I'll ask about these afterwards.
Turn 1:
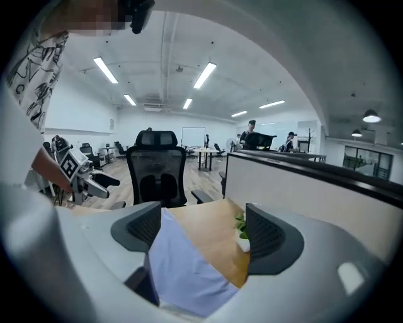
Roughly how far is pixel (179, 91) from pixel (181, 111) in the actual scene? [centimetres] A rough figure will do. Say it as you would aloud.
One hundred forty-four centimetres.
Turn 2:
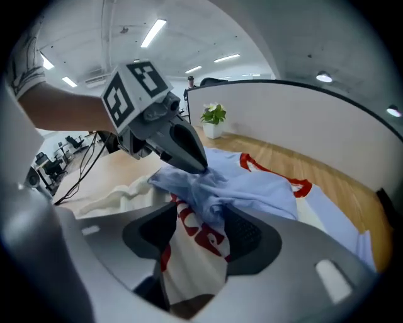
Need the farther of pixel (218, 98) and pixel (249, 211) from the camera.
Pixel (218, 98).
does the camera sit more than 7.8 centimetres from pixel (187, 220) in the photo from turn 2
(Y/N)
Y.
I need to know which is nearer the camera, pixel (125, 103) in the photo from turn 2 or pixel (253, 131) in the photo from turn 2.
Pixel (125, 103) in the photo from turn 2.
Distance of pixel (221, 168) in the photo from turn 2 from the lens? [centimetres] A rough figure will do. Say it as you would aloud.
Twenty-one centimetres.
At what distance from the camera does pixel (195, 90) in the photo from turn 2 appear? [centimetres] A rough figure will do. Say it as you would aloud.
Fifty centimetres.
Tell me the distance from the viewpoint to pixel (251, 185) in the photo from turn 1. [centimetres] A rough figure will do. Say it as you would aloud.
Thirty-five centimetres.
